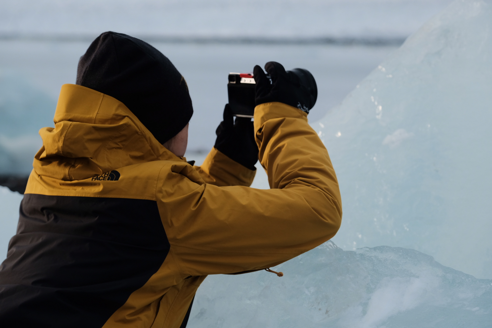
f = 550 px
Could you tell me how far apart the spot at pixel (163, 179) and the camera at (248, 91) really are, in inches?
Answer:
Around 14.2 inches, point to point.
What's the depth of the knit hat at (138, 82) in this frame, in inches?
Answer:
Looks like 34.0 inches.
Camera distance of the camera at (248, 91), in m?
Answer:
Looks like 1.113 meters.
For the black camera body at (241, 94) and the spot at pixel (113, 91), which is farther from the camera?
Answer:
It's the black camera body at (241, 94).
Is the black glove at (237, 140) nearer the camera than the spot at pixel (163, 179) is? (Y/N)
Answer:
N.
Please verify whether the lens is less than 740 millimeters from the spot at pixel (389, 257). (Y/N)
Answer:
N.
